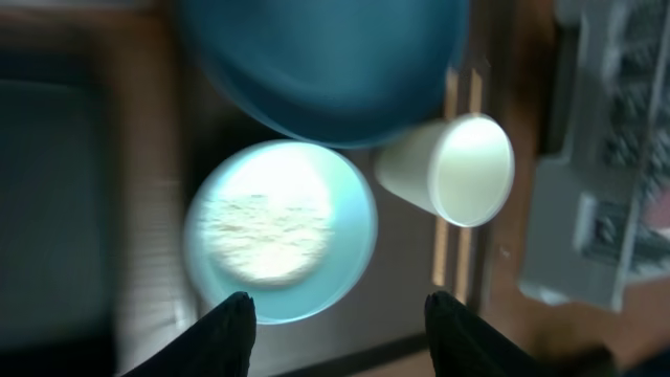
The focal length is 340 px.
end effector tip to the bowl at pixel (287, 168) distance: 15.6 centimeters.
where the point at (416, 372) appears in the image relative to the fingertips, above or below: Below.
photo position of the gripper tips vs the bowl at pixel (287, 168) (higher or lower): Lower.
